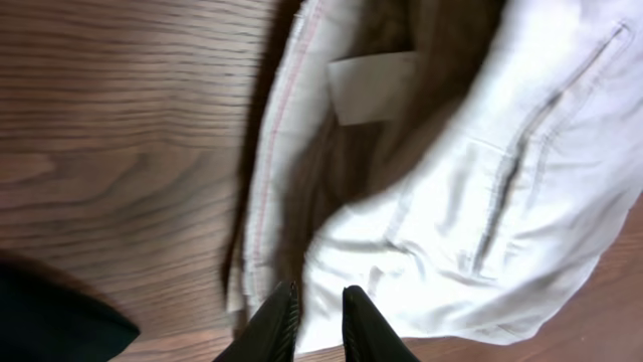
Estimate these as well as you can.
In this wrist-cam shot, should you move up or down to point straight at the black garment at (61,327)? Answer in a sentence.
In the camera picture, the jaws need to travel toward the black garment at (61,327) by going down.
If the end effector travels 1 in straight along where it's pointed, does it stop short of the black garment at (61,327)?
Yes
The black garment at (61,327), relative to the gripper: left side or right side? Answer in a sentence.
The side of the gripper that the black garment at (61,327) is on is the left.
